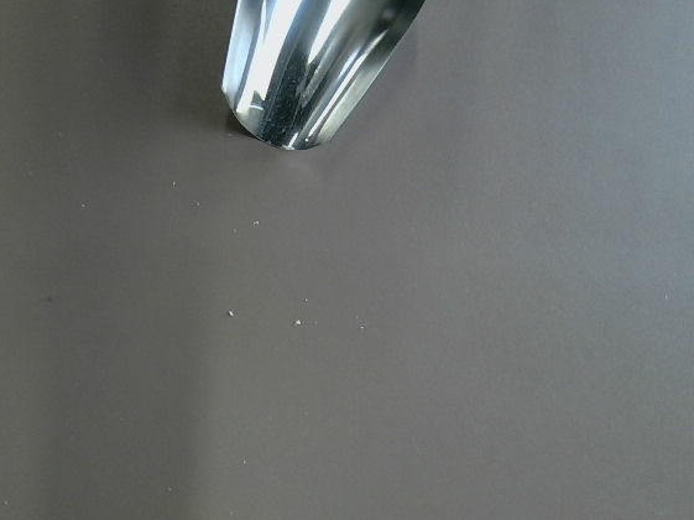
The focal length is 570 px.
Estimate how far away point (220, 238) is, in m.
0.34
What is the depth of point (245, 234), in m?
0.34
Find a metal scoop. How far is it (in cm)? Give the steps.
Pixel: (318, 37)
Opposite edges: (233, 25), (389, 56)
Size in pixels = √((389 − 233)² + (56 − 25)²) = 159 px
Real size ≈ 8.6 cm
Depth = focal length × real size / size in pixels = 570 × 8.6 / 159 = 30.8 cm
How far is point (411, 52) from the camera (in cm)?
33.9
